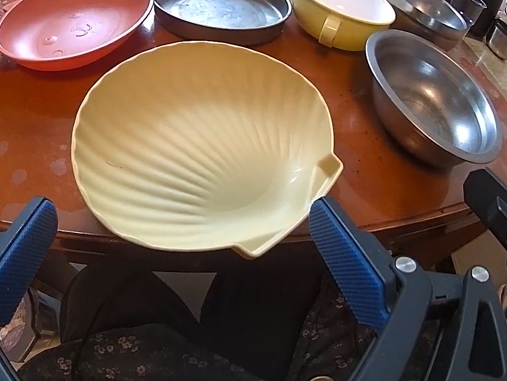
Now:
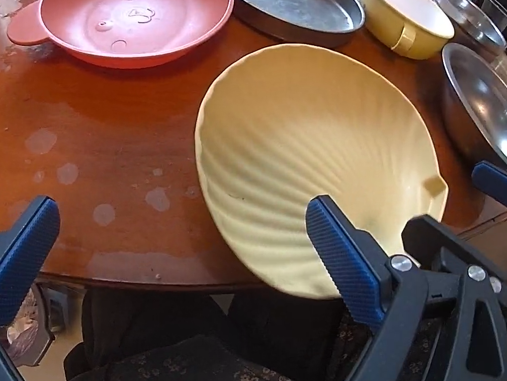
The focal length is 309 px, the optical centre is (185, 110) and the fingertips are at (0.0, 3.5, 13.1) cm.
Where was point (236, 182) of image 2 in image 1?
[115, 155]
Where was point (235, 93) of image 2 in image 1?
[126, 84]
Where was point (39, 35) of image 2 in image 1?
out of view
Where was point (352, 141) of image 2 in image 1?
[246, 125]
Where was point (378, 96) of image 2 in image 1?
[283, 83]
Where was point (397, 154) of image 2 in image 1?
[297, 137]
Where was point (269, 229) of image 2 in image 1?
[145, 195]
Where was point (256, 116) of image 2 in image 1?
[146, 103]
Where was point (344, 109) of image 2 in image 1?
[244, 96]
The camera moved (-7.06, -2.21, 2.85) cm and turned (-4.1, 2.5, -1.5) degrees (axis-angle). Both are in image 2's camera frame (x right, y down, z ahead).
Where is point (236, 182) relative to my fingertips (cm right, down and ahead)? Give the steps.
Match in image 1: (115, 155)
Lens distortion: small
Without the rotation = (115, 155) rotated by (4.1, -2.5, 1.5) degrees = (100, 131)
Disparity in x = 100 - 236 = -136 px
Pixels from centre = 100 - 185 = -85 px
Depth = (focal length × move right - pixels from centre × move ahead) / disparity = (309 × (-7.06) - (-85) × 2.85) / (-136) = (-2181.54 - (-242.25)) / (-136) = -1939.29 / (-136) = 14.3 cm
Right of the camera = (x - centre x) × depth / focal length = (236 - 185) × 14.3 / 309 = 2.4 cm
Down from the camera = (y - centre y) × depth / focal length = (182 - 110) × 14.3 / 309 = 3.3 cm
From the fingertips = (right, down, depth) - fingertips = (2.4, 3.3, 14.3) - (0.0, 3.5, 13.1) = (2.4, -0.2, 1.2) cm
Would the fingertips close on that exact spot? maybe
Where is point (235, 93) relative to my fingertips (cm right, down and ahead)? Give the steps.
Match in image 1: (126, 84)
Lens distortion: small
Without the rotation = (126, 84) rotated by (4.1, -2.5, 1.5) degrees = (112, 59)
Disparity in x = 112 - 235 = -123 px
Pixels from centre = 112 - 185 = -73 px
Depth = (focal length × move right - pixels from centre × move ahead) / disparity = (309 × (-7.06) - (-73) × 2.85) / (-123) = (-2181.54 - (-208.05)) / (-123) = -1973.49 / (-123) = 16.0 cm
Right of the camera = (x - centre x) × depth / focal length = (235 - 185) × 16.0 / 309 = 2.6 cm
Down from the camera = (y - centre y) × depth / focal length = (93 - 110) × 16.0 / 309 = -0.9 cm
From the fingertips = (right, down, depth) - fingertips = (2.6, -0.9, 16.0) - (0.0, 3.5, 13.1) = (2.6, -4.4, 2.9) cm
Would the fingertips close on that exact spot? no
